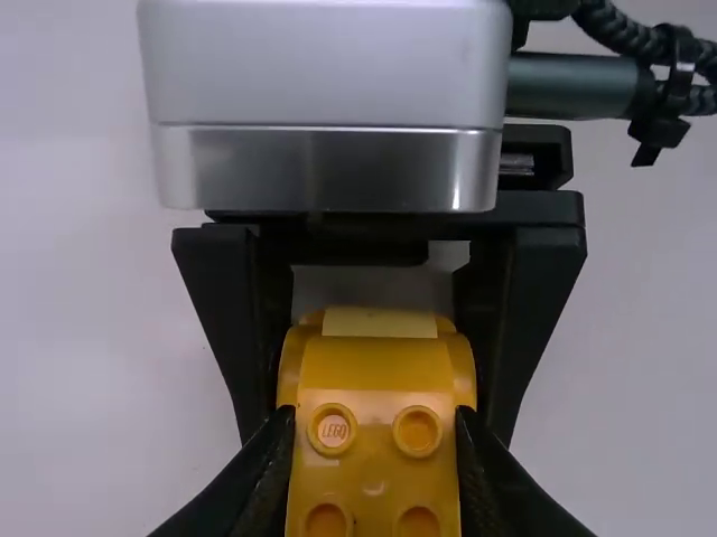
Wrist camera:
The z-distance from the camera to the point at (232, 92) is 2.6 in.
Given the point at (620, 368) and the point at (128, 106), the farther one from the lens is the point at (128, 106).
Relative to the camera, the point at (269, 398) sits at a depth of 4.6 in.
